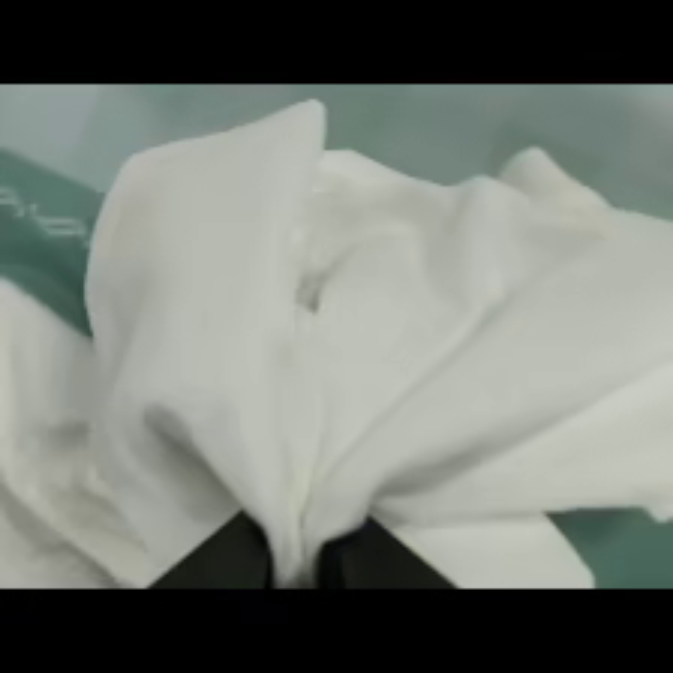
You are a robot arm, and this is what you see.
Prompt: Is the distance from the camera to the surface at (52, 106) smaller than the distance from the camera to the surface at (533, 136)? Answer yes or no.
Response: No

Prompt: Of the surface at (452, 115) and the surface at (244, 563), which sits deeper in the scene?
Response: The surface at (452, 115)

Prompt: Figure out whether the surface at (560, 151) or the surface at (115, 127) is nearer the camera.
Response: The surface at (560, 151)

